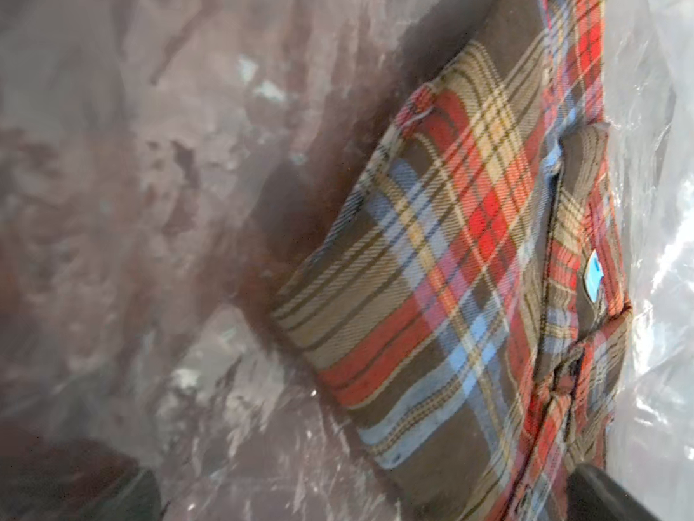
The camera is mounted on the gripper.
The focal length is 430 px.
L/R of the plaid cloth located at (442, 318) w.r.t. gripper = right
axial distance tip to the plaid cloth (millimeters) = 53
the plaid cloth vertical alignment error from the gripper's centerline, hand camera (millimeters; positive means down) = -5
